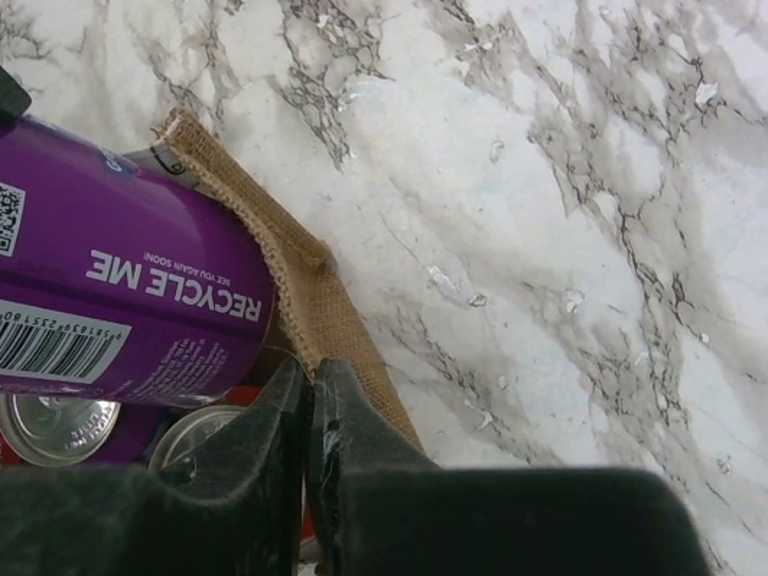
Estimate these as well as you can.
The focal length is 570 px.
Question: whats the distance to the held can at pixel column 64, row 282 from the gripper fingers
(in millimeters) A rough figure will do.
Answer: 64 mm

